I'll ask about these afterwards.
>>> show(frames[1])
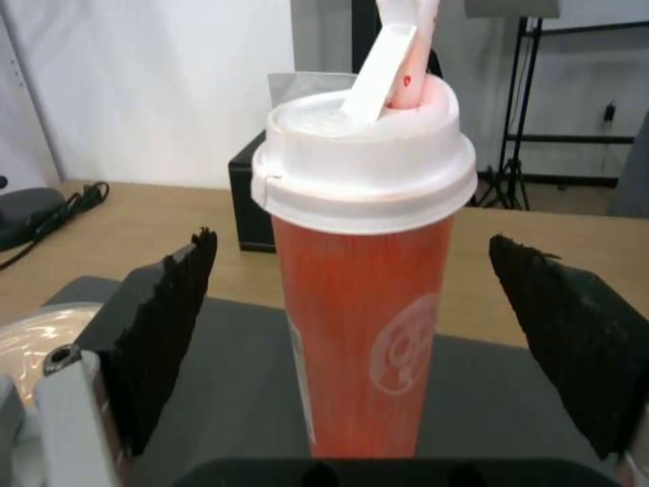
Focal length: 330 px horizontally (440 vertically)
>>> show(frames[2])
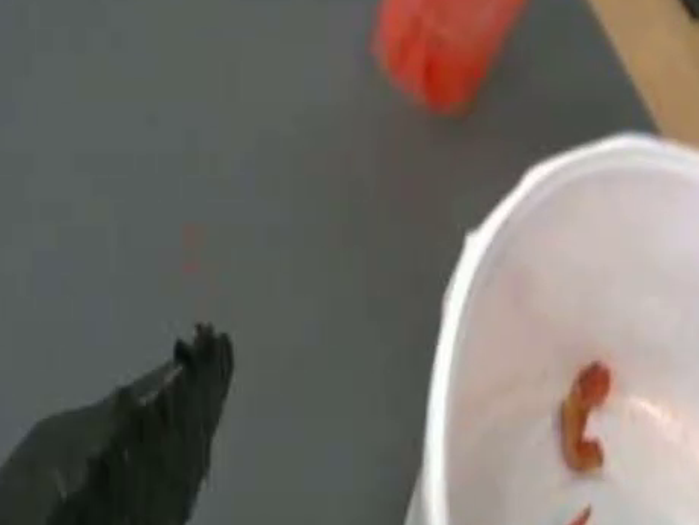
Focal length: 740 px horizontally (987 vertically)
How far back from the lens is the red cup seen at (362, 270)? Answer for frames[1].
approximately 11.4 cm
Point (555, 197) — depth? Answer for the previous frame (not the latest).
approximately 214.8 cm
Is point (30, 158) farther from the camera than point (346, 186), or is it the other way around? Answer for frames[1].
point (30, 158)
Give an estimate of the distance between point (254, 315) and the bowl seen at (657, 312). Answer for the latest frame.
approximately 16.4 cm
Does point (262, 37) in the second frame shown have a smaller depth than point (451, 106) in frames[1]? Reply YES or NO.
NO
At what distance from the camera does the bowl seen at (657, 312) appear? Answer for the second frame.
approximately 28.9 cm
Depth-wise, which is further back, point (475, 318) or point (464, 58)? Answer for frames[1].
point (464, 58)
